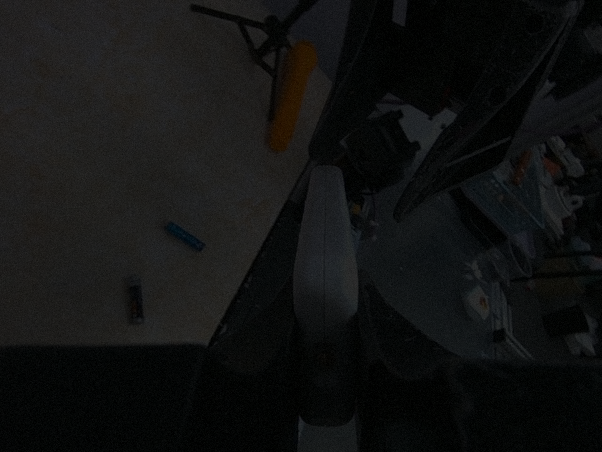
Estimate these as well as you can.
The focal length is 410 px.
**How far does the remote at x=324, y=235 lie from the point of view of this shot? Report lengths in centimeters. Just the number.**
11.7

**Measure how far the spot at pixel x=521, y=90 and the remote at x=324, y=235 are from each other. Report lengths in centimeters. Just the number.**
14.8

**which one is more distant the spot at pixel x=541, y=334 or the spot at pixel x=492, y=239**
spot at pixel x=541, y=334

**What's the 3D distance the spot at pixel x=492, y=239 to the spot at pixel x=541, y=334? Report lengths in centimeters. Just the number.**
270.6

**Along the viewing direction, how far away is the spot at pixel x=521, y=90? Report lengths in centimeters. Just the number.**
19.6

